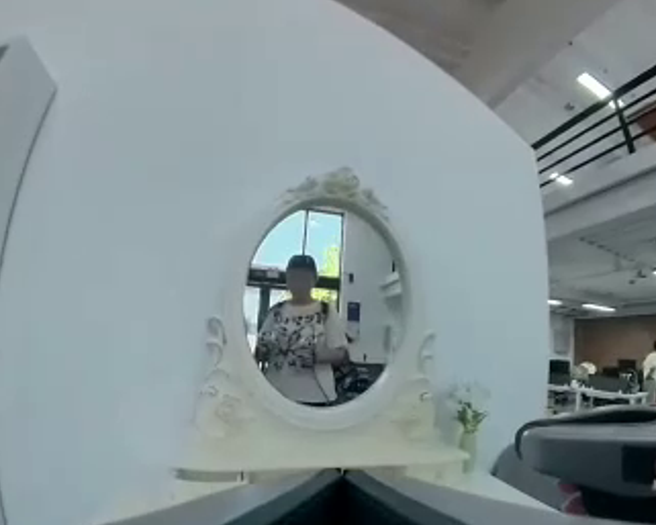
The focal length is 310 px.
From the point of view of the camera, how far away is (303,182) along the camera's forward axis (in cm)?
86.7

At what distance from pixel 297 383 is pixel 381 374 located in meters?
0.241

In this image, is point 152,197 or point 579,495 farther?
point 152,197

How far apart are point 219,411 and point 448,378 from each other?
0.657 metres

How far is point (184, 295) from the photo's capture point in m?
0.773

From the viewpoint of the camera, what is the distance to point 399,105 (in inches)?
42.05

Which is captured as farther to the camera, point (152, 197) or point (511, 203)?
point (511, 203)

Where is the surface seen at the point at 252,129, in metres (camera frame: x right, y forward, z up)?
(-0.224, 0.905, 0.400)

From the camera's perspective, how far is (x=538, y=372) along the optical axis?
0.979 metres

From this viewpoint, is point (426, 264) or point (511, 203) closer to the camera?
point (426, 264)

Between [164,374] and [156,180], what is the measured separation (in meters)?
0.537

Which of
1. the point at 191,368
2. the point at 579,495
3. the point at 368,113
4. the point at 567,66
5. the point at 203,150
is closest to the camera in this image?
the point at 579,495

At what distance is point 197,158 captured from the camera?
857 mm

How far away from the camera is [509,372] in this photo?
928mm

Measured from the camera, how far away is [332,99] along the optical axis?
3.266 feet

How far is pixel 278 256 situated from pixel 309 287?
119 mm

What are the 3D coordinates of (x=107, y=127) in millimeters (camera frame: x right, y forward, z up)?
(-673, 835, 438)

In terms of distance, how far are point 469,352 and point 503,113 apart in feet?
14.291

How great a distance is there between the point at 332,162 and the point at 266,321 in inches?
19.88

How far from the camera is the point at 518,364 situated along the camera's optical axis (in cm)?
94.8

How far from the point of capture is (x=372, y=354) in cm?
84.1

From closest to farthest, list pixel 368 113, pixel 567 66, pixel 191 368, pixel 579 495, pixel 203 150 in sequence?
pixel 579 495 → pixel 191 368 → pixel 203 150 → pixel 368 113 → pixel 567 66

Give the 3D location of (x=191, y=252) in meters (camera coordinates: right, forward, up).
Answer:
(-0.364, 0.798, 0.035)
